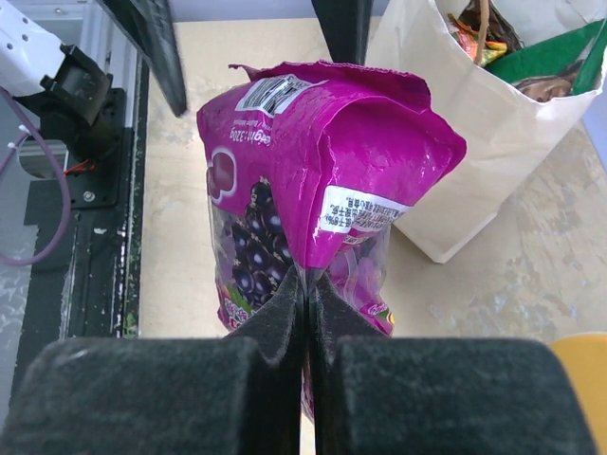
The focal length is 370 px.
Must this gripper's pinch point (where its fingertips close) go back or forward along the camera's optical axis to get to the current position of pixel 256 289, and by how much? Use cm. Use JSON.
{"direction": "forward", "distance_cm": 2.1}

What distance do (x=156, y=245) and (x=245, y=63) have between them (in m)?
0.337

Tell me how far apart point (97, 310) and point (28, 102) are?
0.245 meters

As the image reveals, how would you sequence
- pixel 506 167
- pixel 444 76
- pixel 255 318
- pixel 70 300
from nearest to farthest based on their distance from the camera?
1. pixel 255 318
2. pixel 444 76
3. pixel 506 167
4. pixel 70 300

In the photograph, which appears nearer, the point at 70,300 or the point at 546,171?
the point at 70,300

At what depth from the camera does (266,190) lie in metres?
0.145

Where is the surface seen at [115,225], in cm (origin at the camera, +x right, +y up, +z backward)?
(-25.9, 1.0, -49.3)

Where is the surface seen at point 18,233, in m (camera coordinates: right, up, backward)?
(-0.376, -0.001, -0.475)

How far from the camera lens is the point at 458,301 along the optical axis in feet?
1.602

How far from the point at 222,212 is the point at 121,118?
1.550 ft

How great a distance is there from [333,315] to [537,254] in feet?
1.747

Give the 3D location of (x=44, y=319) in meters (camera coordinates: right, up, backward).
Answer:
(-0.317, -0.104, -0.438)

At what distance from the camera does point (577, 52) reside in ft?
1.089

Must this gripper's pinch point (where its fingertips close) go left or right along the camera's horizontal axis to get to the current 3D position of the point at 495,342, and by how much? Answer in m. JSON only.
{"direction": "right", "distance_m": 0.018}

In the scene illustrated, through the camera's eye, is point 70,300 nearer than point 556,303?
Yes

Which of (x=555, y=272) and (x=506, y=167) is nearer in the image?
(x=506, y=167)

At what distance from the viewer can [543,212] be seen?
54.7 centimetres

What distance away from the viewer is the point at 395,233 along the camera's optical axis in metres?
0.519

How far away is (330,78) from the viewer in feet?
0.446

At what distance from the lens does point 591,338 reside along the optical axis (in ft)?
1.060

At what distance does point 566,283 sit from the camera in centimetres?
50.8

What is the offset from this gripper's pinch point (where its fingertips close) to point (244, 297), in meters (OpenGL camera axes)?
(-0.031, -0.016, -0.031)

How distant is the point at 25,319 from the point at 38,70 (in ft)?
0.928

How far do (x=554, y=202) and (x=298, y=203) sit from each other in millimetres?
579

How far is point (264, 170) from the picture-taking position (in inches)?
5.57

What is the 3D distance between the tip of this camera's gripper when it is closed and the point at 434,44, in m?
0.210

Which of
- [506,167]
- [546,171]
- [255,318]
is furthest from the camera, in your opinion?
[546,171]
